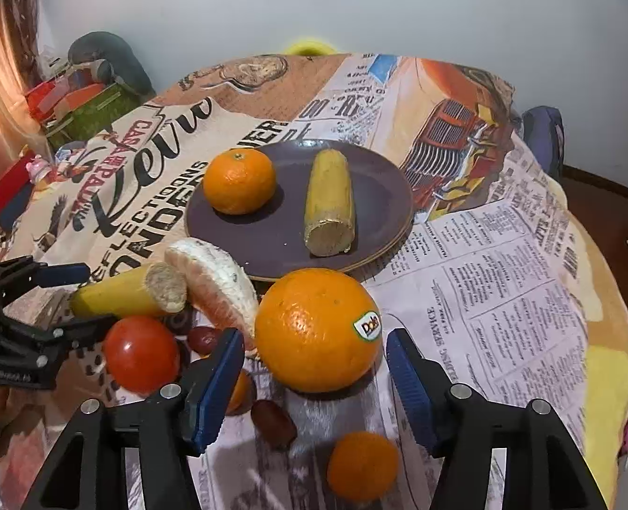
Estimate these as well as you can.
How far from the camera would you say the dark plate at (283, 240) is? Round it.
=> 22 cm
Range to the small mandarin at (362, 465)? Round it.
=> 10 cm
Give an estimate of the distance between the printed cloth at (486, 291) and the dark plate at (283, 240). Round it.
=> 15 cm
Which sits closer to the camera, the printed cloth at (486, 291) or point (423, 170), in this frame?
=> the printed cloth at (486, 291)
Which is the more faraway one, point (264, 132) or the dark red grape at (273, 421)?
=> point (264, 132)
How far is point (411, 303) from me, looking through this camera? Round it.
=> 18 cm
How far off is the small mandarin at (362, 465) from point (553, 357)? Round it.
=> 15 cm
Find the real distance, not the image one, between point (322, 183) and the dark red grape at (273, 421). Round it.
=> 17 cm
